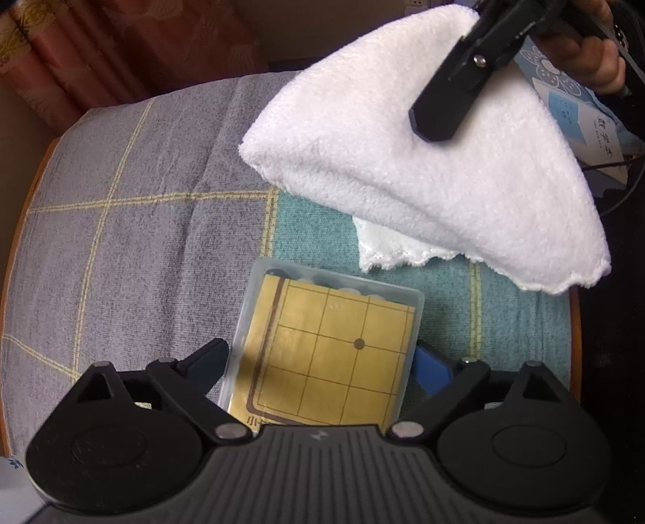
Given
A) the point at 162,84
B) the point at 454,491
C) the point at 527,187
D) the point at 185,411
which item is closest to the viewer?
the point at 454,491

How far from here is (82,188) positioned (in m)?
0.225

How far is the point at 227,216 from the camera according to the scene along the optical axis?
19.2cm

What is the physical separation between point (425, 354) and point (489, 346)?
0.058 metres

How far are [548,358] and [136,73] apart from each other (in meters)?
0.832

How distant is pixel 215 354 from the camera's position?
13.2cm

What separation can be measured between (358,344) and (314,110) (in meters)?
0.105

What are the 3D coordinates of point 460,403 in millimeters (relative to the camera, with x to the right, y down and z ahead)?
(41, 39, 74)

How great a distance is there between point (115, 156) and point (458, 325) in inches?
12.68

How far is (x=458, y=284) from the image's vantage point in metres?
0.165

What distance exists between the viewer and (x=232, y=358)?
0.144 metres

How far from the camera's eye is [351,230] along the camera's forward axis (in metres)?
0.180

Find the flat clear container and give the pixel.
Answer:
[328, 350]

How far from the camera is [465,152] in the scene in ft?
0.326

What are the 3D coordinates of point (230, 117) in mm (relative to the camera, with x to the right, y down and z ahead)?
(-73, -127, 219)

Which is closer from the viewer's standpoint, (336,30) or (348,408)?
(348,408)

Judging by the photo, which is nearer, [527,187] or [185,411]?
[185,411]

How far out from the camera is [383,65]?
9.6 centimetres
